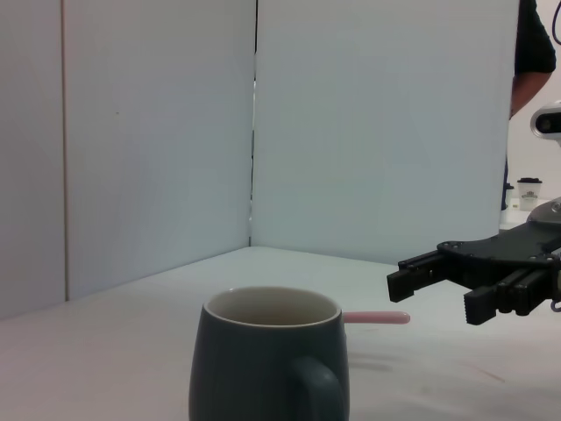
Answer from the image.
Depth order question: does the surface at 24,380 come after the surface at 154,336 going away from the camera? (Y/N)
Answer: N
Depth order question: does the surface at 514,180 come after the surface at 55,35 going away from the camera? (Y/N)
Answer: Y
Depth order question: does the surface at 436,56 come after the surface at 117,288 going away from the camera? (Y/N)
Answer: Y
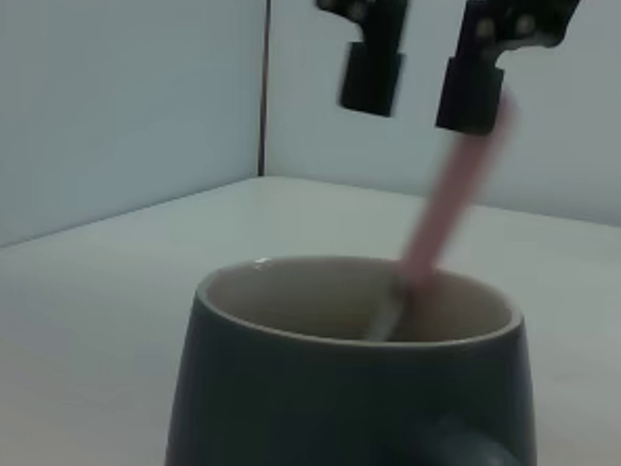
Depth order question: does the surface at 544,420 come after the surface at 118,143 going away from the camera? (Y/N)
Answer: N
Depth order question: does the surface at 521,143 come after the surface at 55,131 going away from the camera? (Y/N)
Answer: Y
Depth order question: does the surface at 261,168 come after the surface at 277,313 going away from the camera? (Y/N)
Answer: Y
